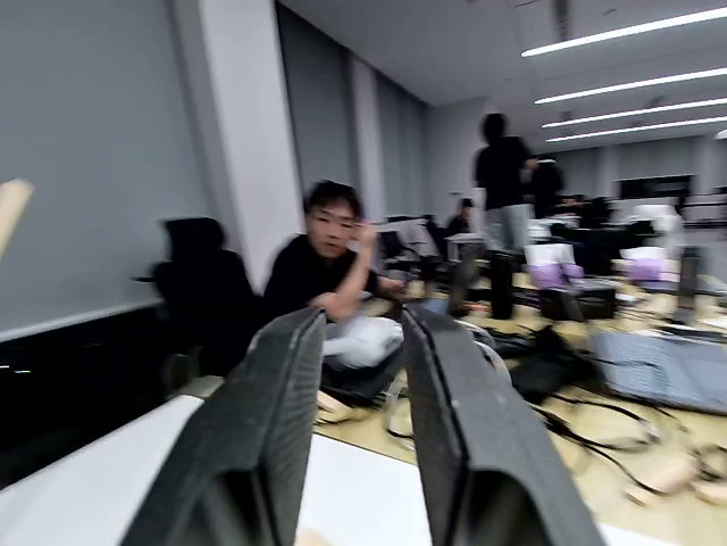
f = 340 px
The depth of the surface at <629, 435> is 19.7 inches.
The depth of the surface at <293, 519> is 2.7 inches.
The depth of the surface at <286, 519> is 2.6 inches.
The depth of the surface at <268, 332> is 3.0 inches.
The depth of the surface at <687, 527> is 13.8 inches.
The depth of the surface at <600, 511> is 15.1 inches.
Looking through the camera, the surface at <347, 398> is about 25.2 inches away.
Between the surface at <286, 519> and the surface at <268, 332>, the distance is 1.4 inches.
